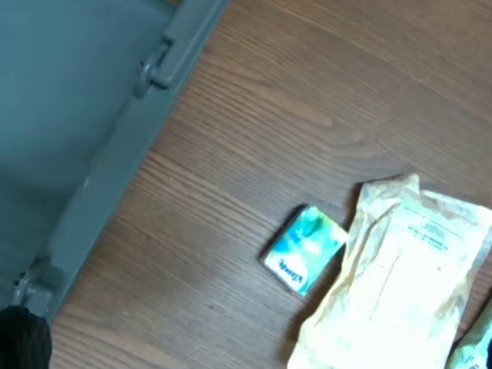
Prompt: To spot the beige pouch near the beginning of an edge-to-edge sweep of the photo, should the sweep begin at the left or right edge?
Response: Right

Prompt: To push the beige pouch off the nearer of the photo's left and right edges, which side of it do I poke, right or left?
Response: Left

